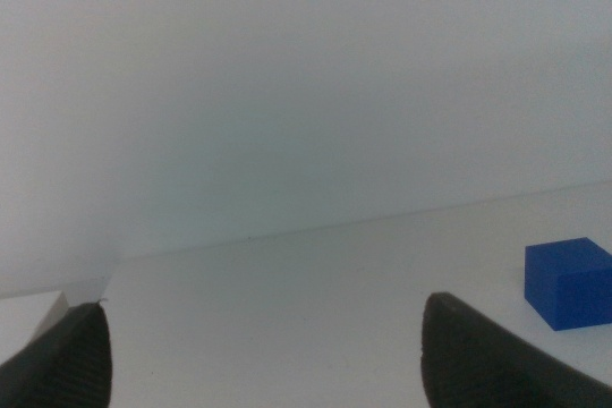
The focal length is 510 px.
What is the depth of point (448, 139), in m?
0.61
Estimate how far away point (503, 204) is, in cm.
61.1
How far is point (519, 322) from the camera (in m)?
0.41
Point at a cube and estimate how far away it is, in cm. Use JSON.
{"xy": [568, 265], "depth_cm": 39.2}
